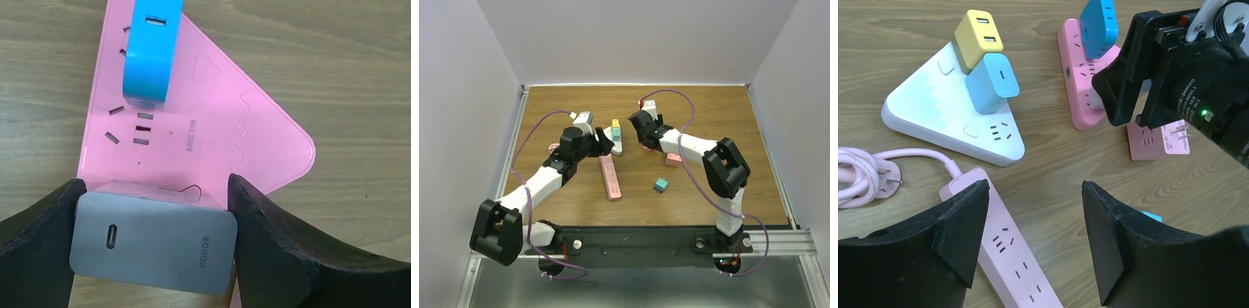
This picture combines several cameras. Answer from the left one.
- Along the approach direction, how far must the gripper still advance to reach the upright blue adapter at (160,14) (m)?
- 0.03 m ahead.
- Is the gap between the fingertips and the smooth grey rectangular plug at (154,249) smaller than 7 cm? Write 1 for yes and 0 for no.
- 1
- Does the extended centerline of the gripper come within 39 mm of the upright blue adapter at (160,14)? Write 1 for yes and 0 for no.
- 0
